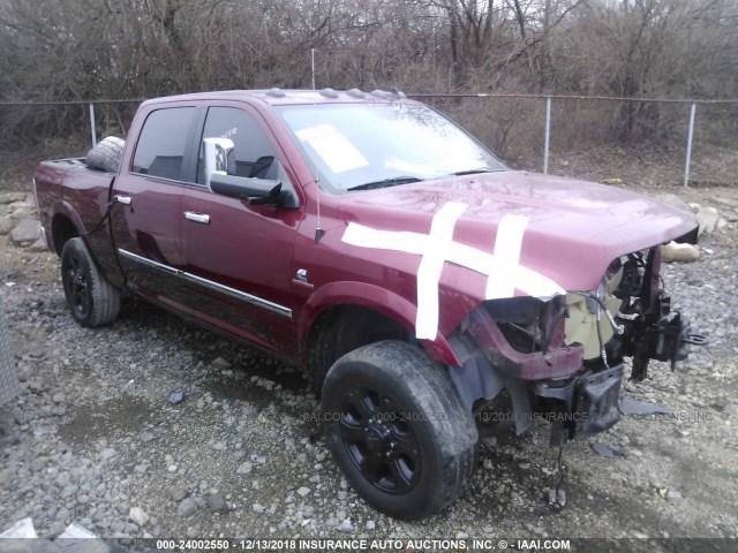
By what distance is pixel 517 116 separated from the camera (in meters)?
11.0

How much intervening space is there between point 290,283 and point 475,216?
3.46 feet

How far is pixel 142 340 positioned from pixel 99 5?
992cm

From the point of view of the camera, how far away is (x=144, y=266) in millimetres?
4418

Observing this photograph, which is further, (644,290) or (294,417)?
(294,417)

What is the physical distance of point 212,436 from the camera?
3.62 m

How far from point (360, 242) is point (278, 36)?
10.7 meters

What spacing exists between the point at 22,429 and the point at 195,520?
146cm

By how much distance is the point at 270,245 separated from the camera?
329cm

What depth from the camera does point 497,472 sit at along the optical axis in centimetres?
325

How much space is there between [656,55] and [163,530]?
43.3ft

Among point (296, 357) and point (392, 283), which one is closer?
point (392, 283)

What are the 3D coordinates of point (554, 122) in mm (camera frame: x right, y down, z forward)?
(3445, -2866, 11750)

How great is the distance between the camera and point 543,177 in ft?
12.0

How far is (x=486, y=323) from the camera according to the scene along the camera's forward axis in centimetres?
254

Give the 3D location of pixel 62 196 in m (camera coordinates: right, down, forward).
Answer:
(-2.55, -0.67, 5.26)

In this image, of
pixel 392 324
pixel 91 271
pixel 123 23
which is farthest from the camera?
pixel 123 23

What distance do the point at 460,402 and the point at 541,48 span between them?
12.8m

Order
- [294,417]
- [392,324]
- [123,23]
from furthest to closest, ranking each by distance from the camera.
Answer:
[123,23]
[294,417]
[392,324]

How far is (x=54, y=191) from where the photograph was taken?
5.39 meters

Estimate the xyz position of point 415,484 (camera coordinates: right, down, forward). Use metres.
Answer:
(0.20, 0.89, 2.70)

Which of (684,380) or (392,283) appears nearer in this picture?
(392,283)

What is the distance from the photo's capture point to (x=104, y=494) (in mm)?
3129
